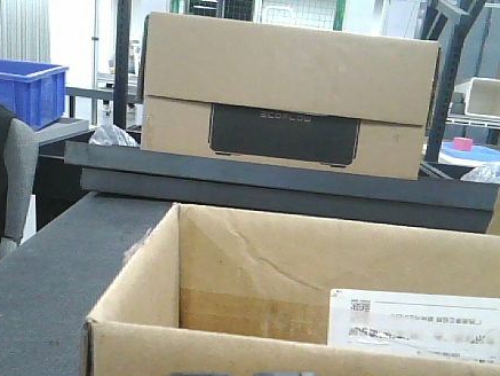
Q1. Hey, how would you shift the raised dark ledge near column 278, row 185 so it ends up where the black label near column 284, row 134 is? Use the camera's left/right, up/down and forward/back. Use cm. Use signs: + is left and up and forward. Return JSON.
A1. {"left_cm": -1.2, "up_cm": 8.8, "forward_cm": 2.2}

Q2. Does the black label near column 284, row 134 measure more than 20 cm in width? Return JSON.
A2. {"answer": false}

